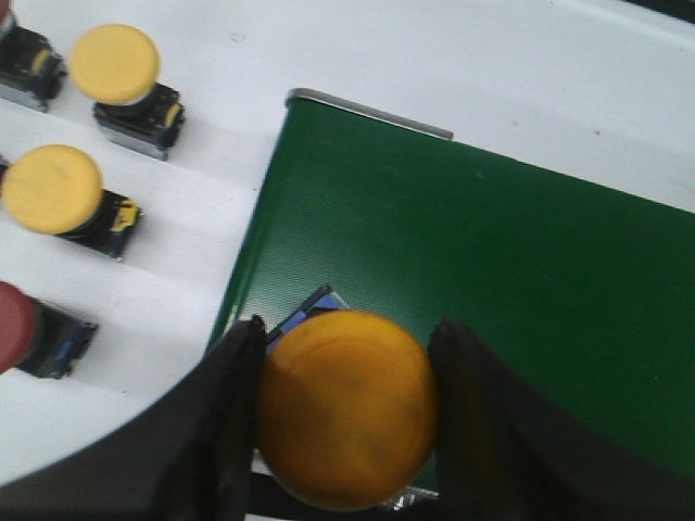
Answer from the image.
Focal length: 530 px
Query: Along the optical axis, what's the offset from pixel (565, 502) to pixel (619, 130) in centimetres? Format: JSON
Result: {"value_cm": 29.5}
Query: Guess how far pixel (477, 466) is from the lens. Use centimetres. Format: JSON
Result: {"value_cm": 8.5}
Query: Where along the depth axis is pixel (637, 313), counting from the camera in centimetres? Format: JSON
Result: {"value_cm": 24.6}
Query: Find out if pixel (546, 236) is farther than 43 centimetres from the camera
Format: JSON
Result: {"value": false}
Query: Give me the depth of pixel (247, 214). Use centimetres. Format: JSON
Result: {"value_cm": 30.3}
